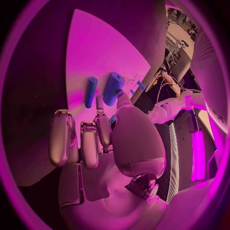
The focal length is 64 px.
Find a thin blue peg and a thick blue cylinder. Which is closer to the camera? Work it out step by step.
Thin blue peg: pixel (90, 91), depth ≈ 9.7 cm
Thick blue cylinder: pixel (113, 87), depth ≈ 12.7 cm
Compare the depths: 9.7 < 12.7
Answer: thin blue peg
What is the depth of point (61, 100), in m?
0.081
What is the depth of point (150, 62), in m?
0.239
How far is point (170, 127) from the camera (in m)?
2.459
